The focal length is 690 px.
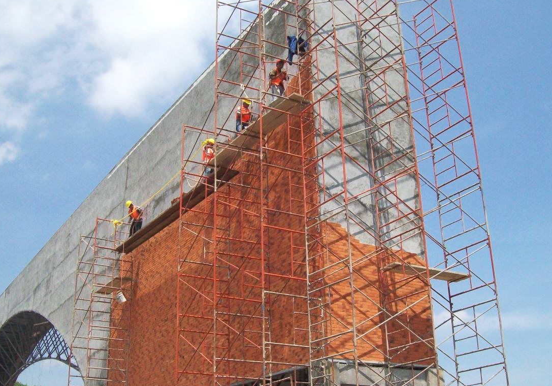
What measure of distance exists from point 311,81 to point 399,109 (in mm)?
2606

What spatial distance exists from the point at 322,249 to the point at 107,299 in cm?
1373

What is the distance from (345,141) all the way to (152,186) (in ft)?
34.3

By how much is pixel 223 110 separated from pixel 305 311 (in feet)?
26.4

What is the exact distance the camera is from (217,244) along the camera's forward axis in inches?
731

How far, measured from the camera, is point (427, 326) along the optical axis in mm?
15811

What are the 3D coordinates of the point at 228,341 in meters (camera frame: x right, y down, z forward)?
(-1.16, 3.65, 16.83)

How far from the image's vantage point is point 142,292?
2305 cm

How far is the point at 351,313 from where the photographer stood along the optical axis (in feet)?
48.4

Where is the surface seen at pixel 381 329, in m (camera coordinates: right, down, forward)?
(2.34, 3.04, 15.23)

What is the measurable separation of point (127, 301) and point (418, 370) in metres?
12.0

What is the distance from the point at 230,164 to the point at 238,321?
4.10 meters

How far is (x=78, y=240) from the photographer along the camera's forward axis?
3115 centimetres

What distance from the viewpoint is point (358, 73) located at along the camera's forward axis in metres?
17.4

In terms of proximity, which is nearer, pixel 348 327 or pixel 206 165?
pixel 348 327

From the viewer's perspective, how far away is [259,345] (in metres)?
16.2

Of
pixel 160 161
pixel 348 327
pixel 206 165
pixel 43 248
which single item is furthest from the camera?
pixel 43 248

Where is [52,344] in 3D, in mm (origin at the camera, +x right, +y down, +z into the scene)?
(-13301, 8973, 40584)

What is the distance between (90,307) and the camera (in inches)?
991

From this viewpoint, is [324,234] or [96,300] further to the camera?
[96,300]

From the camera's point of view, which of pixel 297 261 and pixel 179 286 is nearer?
pixel 297 261

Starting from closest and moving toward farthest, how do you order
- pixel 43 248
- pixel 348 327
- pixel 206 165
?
pixel 348 327 → pixel 206 165 → pixel 43 248

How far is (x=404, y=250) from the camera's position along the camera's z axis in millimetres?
16320
